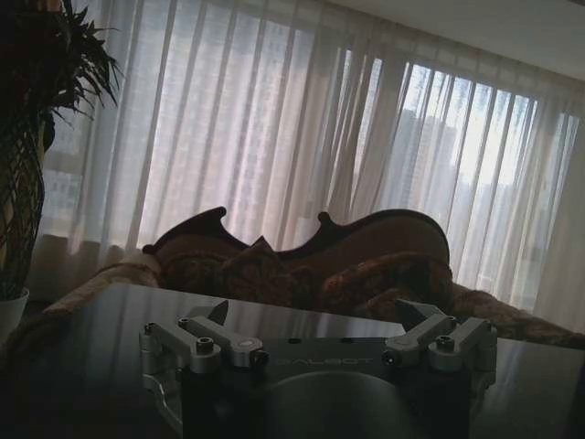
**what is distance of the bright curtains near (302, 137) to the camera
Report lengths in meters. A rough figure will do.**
2.48 meters

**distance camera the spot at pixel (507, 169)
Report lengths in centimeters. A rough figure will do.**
280 centimeters

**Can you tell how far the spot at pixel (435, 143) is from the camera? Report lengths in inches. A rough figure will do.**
105 inches

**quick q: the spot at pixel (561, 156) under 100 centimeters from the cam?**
No

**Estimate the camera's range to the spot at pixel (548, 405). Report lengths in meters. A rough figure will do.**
0.47 meters

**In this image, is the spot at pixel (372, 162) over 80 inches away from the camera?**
Yes

